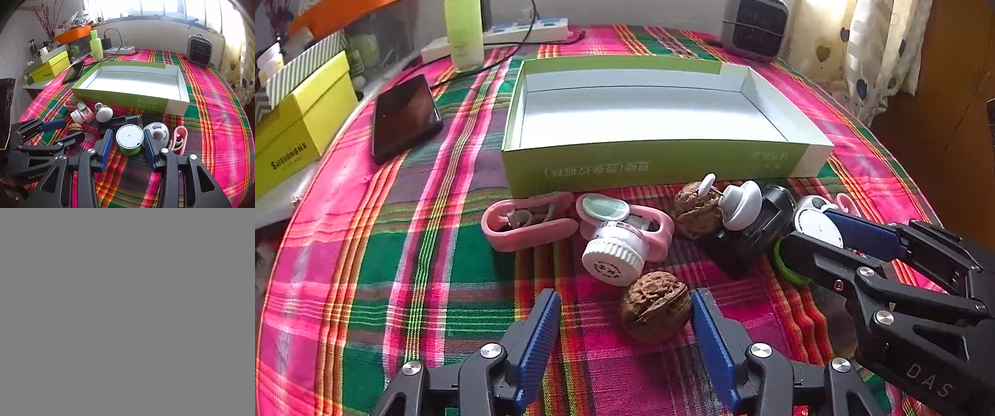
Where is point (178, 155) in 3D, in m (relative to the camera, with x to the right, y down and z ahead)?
(0.048, 0.044, 0.073)

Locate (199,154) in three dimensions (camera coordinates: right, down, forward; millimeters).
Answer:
(111, 71, 106)

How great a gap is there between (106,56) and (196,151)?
51.3cm

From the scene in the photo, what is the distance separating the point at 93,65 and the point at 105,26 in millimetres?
409

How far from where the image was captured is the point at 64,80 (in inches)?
11.78

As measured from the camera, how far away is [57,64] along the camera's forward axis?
37.0cm

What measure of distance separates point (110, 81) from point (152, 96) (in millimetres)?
149

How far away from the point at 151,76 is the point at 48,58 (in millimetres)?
481

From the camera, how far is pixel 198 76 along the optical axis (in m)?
0.249

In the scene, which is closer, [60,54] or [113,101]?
[113,101]

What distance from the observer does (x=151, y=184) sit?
0.306 feet

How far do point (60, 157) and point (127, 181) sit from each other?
0.086 metres

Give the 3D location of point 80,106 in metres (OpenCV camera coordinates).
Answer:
(-0.088, -0.002, 0.173)

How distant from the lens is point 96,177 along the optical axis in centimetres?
10.5

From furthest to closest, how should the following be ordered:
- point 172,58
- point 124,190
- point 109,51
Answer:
1. point 109,51
2. point 172,58
3. point 124,190

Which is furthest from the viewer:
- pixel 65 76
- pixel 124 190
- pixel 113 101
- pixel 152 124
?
pixel 65 76

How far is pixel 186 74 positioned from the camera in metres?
0.262

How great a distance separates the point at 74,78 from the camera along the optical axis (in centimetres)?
30.0

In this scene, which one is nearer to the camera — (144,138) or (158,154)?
(158,154)

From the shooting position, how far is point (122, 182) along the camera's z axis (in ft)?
0.324

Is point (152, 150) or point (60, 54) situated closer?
point (152, 150)

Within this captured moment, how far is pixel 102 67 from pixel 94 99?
0.503 ft

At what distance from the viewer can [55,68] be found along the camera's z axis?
14.36 inches
